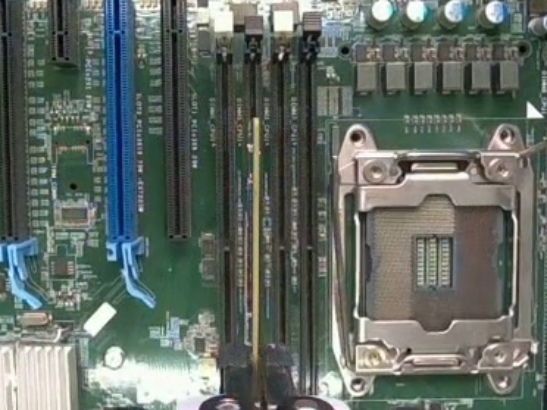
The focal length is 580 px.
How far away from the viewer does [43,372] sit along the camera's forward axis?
0.21 m

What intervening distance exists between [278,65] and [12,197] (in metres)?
0.11

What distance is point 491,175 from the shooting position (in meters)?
0.22

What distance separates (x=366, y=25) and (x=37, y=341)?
6.80 inches

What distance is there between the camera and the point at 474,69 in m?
0.21

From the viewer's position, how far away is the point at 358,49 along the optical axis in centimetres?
21.6

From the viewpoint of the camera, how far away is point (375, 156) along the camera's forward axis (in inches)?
8.55

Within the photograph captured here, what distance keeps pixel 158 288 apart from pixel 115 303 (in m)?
0.02

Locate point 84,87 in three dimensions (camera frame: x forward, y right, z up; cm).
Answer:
(21.1, -7.1, 4.4)

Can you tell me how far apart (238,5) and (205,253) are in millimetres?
93

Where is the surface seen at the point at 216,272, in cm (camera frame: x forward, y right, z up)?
(22.1, -2.2, -2.6)

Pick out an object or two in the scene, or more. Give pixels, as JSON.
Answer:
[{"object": "ram", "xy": [256, 243]}]

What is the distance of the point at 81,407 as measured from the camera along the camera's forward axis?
0.22 m

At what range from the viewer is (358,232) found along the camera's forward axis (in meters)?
0.22

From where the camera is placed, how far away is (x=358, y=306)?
223 mm
